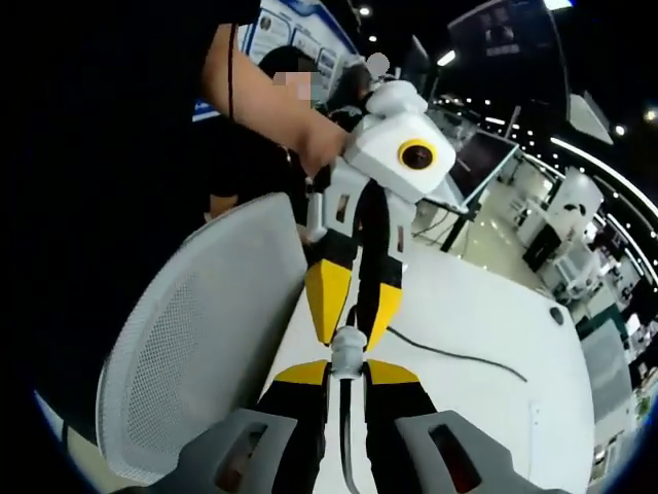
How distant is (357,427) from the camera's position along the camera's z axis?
9.18 inches

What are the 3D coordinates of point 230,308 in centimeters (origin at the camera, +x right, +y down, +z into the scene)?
(-14.8, 7.2, 26.6)

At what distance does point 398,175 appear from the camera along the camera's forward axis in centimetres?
14.9

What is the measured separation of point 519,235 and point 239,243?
14.669 ft

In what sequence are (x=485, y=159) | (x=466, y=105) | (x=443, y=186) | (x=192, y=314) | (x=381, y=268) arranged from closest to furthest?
1. (x=381, y=268)
2. (x=192, y=314)
3. (x=485, y=159)
4. (x=443, y=186)
5. (x=466, y=105)

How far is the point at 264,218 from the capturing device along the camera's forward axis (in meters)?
0.316

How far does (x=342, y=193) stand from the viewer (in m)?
0.149

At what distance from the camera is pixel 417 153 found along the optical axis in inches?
4.99

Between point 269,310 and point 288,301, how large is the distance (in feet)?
0.162

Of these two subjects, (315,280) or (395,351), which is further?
(395,351)

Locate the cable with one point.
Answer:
[344, 437]

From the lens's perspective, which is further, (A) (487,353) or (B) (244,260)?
(A) (487,353)

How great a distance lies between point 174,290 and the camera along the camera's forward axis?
0.614 feet

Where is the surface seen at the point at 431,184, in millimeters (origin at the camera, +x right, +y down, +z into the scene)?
(70, -54, 148)

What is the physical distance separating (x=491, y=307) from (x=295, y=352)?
52.0 cm

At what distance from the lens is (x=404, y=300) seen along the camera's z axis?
0.434 metres

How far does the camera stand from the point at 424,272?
51.5cm

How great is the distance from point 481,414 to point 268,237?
1.656 feet
